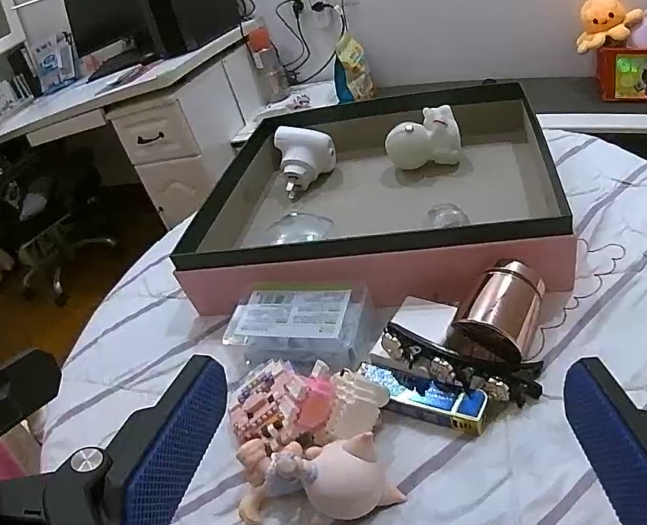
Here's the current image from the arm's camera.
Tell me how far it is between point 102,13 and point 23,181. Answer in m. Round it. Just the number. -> 0.8
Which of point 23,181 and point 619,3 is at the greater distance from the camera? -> point 23,181
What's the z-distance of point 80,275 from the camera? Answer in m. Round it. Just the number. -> 1.9
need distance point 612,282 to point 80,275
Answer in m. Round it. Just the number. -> 2.1
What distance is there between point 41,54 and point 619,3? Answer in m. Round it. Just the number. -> 2.5
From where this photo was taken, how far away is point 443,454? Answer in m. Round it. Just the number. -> 0.2
